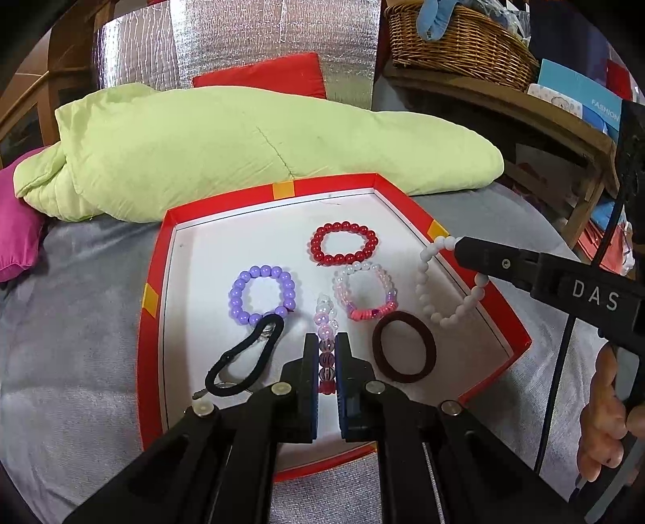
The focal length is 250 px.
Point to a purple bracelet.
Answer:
(262, 294)

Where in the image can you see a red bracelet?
(345, 244)

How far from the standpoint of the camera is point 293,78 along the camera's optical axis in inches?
22.90

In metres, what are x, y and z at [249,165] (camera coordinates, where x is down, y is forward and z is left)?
(-0.127, 0.254, 0.082)

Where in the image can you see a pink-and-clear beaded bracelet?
(325, 323)

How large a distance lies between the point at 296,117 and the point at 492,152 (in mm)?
344

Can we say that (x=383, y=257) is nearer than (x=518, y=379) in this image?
No

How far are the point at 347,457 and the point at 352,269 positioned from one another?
0.488 feet

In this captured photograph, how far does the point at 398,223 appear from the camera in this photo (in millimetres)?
266

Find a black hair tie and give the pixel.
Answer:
(242,359)

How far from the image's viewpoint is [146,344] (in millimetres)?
138

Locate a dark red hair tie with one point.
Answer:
[404,347]

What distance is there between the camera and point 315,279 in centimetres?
20.4

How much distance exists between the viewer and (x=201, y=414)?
6.3 centimetres

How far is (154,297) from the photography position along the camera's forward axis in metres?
0.17

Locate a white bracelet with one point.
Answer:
(446, 282)

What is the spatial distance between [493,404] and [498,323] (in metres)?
0.07

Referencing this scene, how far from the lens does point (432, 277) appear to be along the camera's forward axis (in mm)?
210

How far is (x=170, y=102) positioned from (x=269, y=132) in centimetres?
14.2

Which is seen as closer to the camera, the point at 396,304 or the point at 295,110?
the point at 396,304

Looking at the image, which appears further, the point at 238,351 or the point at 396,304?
the point at 396,304

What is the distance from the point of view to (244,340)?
15.8cm

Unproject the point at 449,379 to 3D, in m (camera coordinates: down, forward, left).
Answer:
(0.071, 0.145, -0.088)
